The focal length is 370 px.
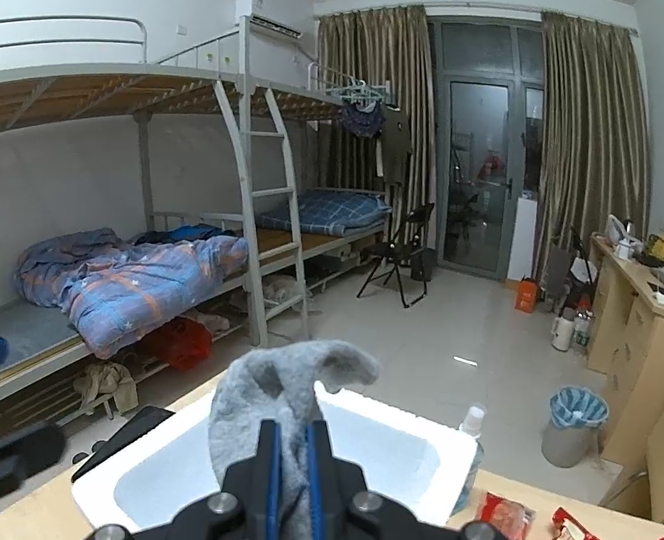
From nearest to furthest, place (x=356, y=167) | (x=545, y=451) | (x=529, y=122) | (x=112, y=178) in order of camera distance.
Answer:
(x=545, y=451)
(x=112, y=178)
(x=529, y=122)
(x=356, y=167)

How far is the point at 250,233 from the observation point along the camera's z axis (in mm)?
1674

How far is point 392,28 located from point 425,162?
1464mm

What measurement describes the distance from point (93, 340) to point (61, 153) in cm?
143.2

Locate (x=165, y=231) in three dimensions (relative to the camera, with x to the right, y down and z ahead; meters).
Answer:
(-1.103, -0.288, 2.303)

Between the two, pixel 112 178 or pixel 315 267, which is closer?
pixel 112 178

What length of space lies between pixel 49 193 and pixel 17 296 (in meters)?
0.641

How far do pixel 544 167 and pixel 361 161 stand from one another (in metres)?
1.825

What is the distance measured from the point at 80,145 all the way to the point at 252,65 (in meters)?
1.769

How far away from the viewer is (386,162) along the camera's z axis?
3227mm

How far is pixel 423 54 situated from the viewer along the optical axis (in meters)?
3.104

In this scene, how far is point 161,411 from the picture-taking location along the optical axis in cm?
42.2

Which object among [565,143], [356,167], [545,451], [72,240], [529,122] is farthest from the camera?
[356,167]

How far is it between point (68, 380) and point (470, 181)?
3614mm

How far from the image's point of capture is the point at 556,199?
109.83 inches

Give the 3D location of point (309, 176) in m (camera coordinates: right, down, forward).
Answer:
(-0.231, -1.027, 3.953)

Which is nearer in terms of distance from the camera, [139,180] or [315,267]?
[139,180]

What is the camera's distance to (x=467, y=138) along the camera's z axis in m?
3.316

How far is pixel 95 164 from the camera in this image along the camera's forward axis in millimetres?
1959

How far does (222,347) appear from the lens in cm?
201.5

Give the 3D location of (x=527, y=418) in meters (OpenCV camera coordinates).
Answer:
(0.982, 0.672, 1.516)

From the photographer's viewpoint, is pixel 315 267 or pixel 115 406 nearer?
pixel 115 406

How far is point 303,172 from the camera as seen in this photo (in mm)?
3853
